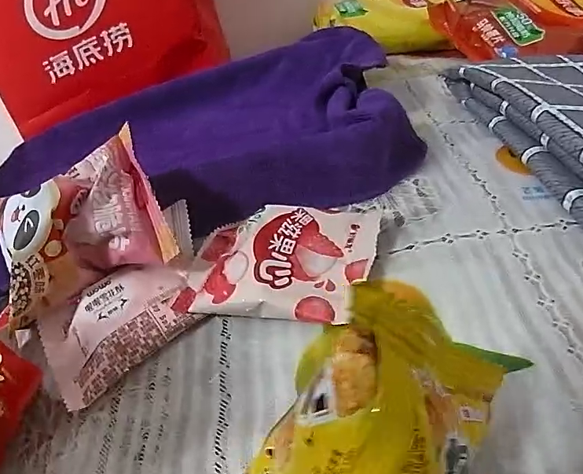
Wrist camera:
depth diff pixel (x=369, y=124) - the yellow snack bag seen at (x=373, y=462) - 5.6 inches
estimated depth of pixel (x=179, y=449) - 5.7 inches
pixel (x=235, y=416) depth - 5.9 inches
sensor-to-pixel (x=76, y=87) distance - 17.3 inches
closer to viewer pixel (x=298, y=284) vs pixel (x=397, y=402) - pixel (x=397, y=402)
sensor-to-pixel (x=250, y=232) distance - 7.9 inches
